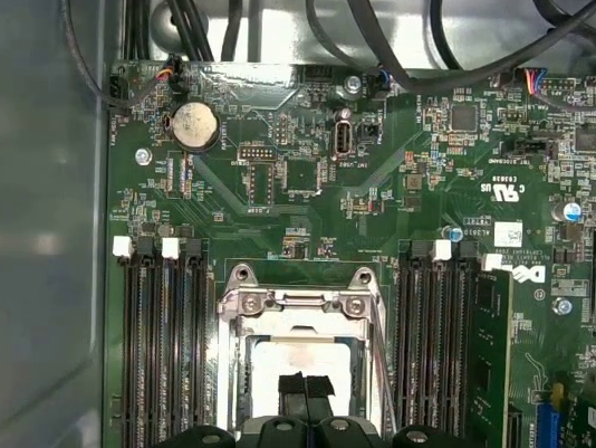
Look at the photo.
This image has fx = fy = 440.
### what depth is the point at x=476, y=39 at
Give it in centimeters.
22.3 cm

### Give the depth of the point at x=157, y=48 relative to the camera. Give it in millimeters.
218 mm

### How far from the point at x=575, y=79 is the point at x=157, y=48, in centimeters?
20.2 cm

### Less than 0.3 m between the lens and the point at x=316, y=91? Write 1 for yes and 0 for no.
1

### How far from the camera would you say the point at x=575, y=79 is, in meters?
0.212 m

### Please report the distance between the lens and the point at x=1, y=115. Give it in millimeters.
125 mm

